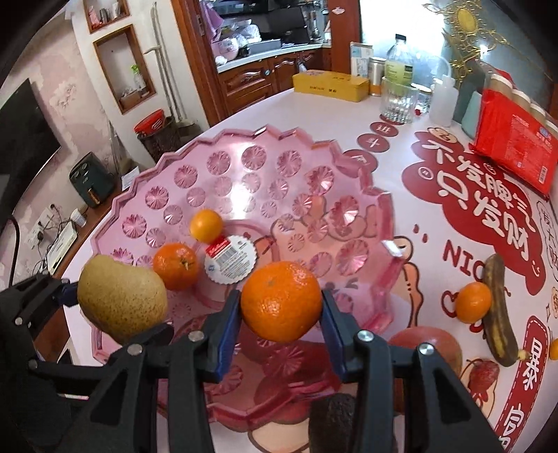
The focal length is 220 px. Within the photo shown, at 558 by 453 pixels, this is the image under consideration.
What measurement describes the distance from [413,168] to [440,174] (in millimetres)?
51

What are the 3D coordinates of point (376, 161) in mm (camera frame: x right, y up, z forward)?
(140, 113, 271)

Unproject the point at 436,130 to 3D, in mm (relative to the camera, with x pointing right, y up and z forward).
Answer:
(340, 238, 324)

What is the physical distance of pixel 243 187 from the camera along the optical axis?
234 mm

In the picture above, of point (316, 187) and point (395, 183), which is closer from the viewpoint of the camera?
point (316, 187)

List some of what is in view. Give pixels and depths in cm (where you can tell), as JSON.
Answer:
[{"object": "red apple", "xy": [444, 341], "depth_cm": 9.4}, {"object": "dark spotted banana", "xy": [499, 310]}, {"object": "yellow box", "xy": [330, 85], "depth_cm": 40.7}, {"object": "orange", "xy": [281, 301], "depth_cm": 9.6}, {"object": "white label", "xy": [232, 260], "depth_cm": 20.4}, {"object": "drinking glass", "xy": [398, 101]}]

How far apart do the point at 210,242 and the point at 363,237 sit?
0.148 metres

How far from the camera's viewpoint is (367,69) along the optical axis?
15.66 inches

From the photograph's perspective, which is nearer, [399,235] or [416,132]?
[399,235]

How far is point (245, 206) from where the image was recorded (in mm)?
233

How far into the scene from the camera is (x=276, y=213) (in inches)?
8.74

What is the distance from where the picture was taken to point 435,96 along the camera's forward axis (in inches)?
12.02

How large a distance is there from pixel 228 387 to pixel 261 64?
1.627 meters

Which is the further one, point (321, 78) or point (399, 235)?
point (321, 78)

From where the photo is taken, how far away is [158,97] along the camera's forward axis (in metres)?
1.010

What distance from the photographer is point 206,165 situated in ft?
0.763

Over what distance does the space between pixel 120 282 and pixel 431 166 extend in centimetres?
39.5

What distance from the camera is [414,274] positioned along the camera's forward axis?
17.6 cm
